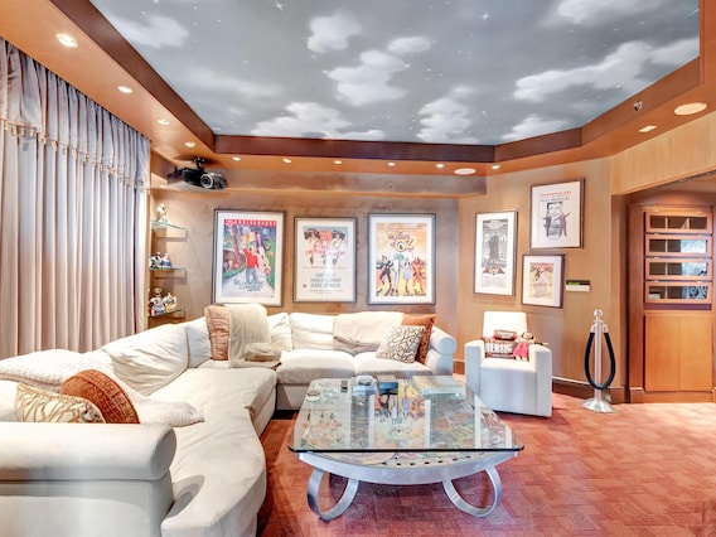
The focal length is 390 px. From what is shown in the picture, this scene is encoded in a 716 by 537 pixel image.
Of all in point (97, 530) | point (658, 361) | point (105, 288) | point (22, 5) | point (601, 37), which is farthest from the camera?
point (658, 361)

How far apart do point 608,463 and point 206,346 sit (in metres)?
3.47

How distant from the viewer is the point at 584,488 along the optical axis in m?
2.42

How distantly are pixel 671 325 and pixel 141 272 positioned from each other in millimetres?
5441

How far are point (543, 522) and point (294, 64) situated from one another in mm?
3218

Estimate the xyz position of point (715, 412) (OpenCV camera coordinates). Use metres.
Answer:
(3.54, 1.43, 3.77)

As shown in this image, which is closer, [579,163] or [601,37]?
[601,37]

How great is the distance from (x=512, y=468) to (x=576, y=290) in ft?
7.64

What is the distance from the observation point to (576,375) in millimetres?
4212

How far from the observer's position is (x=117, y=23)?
7.72 feet

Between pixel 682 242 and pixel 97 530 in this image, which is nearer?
pixel 97 530

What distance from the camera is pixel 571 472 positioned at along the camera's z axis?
2616 mm

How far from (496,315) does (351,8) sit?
3413mm

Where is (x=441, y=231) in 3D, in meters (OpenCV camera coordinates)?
(1.11, -0.49, 5.14)

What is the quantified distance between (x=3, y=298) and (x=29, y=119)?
1088 millimetres

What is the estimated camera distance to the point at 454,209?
5163 millimetres

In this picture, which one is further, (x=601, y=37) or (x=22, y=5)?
(x=601, y=37)

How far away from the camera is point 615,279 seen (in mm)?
4001

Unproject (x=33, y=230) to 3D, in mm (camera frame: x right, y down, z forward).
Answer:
(-2026, -241, 2539)

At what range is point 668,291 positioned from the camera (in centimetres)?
407

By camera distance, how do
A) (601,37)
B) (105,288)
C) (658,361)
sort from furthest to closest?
(658,361), (105,288), (601,37)

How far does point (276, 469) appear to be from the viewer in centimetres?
267

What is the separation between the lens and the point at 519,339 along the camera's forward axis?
4115 millimetres
